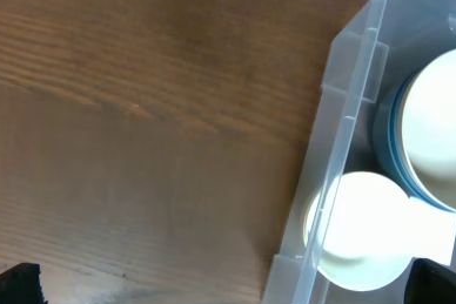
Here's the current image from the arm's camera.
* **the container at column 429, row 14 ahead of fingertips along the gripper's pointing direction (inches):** 13.2
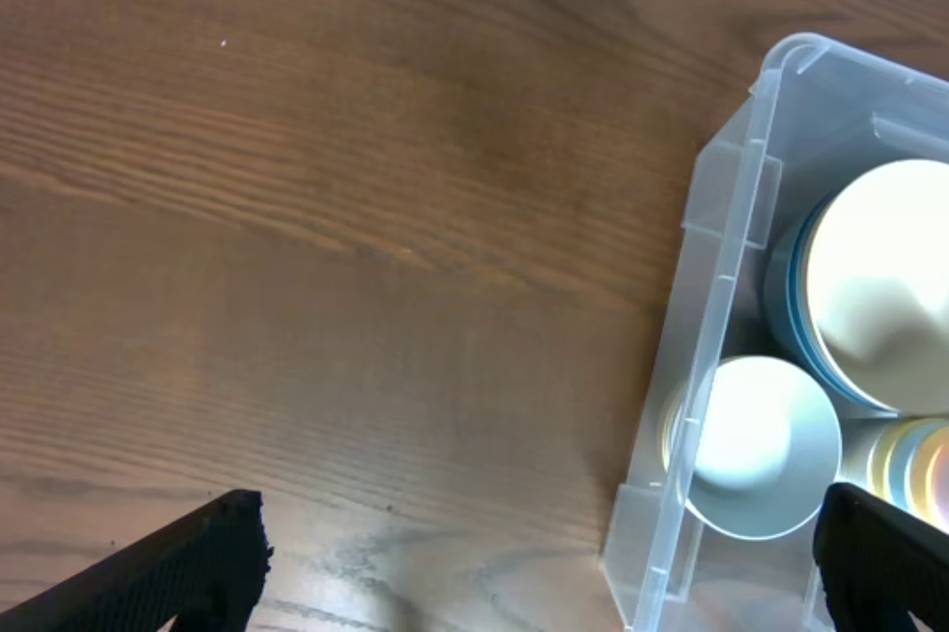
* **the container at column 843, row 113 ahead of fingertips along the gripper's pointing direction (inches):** 13.3
